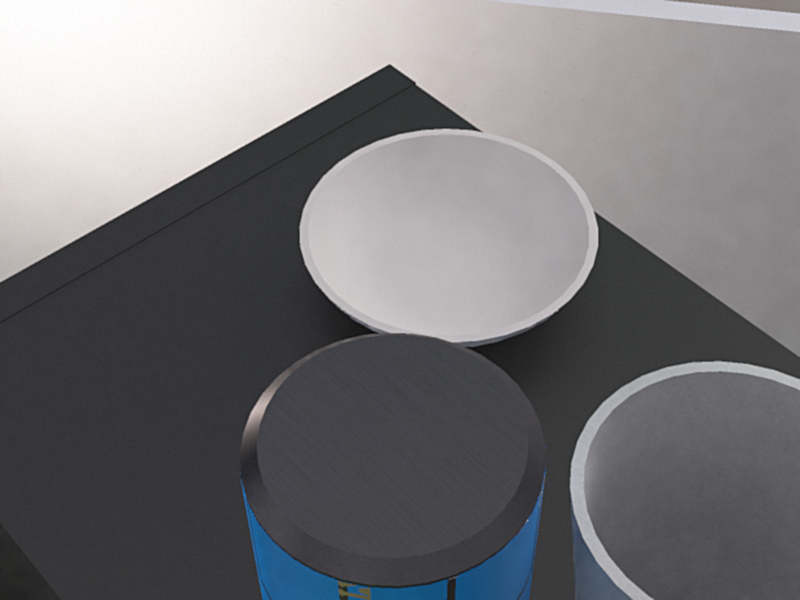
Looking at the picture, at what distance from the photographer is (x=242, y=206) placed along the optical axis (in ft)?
1.643

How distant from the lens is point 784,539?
0.342 metres

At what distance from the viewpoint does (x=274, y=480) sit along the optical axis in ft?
0.894

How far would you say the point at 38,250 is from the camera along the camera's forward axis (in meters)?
1.159

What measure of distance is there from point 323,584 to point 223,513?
149 millimetres

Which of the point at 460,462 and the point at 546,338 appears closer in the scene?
the point at 460,462

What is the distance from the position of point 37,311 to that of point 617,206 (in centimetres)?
60.8

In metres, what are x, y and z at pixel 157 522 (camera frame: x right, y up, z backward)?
(-0.076, -0.069, -0.408)

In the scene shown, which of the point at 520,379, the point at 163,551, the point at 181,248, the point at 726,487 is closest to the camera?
the point at 726,487

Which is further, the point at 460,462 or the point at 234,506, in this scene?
the point at 234,506

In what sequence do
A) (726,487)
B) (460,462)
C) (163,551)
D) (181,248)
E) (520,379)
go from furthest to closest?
(181,248), (520,379), (163,551), (726,487), (460,462)

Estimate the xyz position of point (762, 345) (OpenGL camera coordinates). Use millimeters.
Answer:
(126, -16, -453)

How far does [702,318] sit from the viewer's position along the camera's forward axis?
461 mm

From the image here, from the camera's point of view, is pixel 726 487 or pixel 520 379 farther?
pixel 520 379

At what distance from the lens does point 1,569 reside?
479 mm

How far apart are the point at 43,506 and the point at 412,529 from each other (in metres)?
0.188

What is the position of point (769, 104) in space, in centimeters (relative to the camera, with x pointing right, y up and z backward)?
(25.4, 13.4, -89.7)

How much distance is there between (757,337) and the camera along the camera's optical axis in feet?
1.493

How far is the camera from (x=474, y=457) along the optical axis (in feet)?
0.904

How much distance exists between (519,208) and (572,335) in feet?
0.189

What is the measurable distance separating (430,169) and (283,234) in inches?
2.39

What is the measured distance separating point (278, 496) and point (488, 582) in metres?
0.047

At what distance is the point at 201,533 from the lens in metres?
0.405
